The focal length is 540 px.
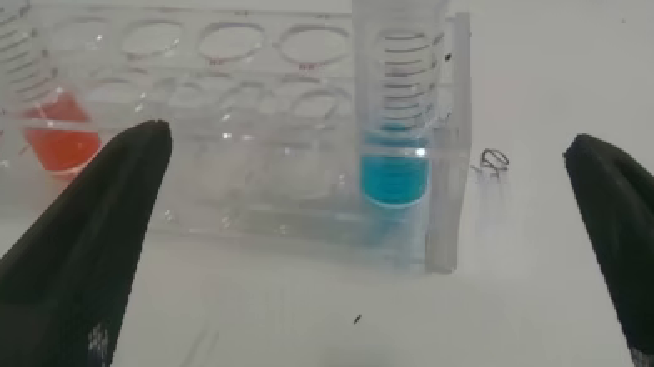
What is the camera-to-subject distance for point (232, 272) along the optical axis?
0.233 m

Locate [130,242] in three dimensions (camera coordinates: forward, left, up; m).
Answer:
(0.097, 0.035, -0.011)

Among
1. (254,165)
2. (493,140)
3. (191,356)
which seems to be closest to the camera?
(191,356)

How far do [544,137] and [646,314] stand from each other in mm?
204

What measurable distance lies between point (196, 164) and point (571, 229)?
0.174m

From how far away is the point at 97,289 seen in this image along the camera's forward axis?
0.084 meters

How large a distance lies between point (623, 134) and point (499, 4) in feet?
0.444

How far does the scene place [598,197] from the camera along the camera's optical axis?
0.344ft

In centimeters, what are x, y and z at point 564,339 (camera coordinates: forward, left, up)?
(20.6, -9.0, -5.9)

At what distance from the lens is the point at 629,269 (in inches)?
3.70

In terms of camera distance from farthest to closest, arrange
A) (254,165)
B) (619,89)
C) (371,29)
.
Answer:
(619,89) → (254,165) → (371,29)

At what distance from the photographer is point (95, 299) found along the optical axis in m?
0.084

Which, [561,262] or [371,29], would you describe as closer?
[371,29]

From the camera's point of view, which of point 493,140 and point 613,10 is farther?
point 613,10

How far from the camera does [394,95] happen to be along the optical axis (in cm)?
17.6

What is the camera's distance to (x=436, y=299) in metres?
0.220

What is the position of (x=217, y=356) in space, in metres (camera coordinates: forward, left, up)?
(0.209, 0.042, -0.066)

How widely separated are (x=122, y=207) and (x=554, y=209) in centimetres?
20.8

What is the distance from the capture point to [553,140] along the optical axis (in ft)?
0.909

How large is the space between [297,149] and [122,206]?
0.164m

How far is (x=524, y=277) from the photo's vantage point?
0.740 feet

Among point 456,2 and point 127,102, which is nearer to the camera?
point 127,102

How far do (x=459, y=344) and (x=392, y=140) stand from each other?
0.269 feet
